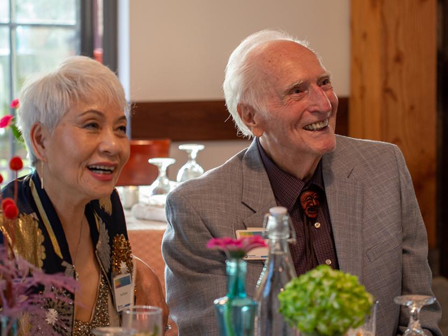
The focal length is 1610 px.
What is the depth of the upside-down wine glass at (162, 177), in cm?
529.5
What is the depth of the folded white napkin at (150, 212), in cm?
492.6
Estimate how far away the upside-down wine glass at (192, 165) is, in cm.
543.0
